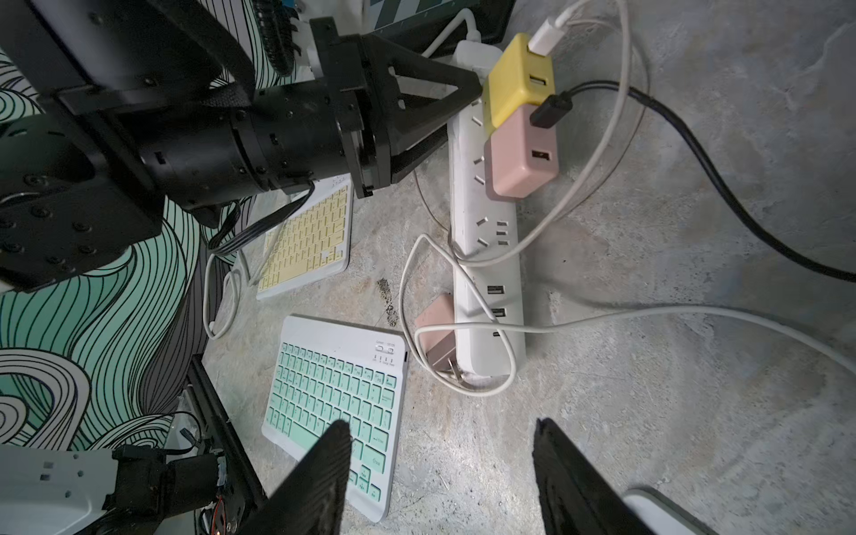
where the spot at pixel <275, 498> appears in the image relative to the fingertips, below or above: Below.
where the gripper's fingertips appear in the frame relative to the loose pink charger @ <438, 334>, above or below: Below.
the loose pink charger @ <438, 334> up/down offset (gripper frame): 0.061 meters down.
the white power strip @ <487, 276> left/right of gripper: Right.
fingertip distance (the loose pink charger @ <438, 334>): 0.137 meters.
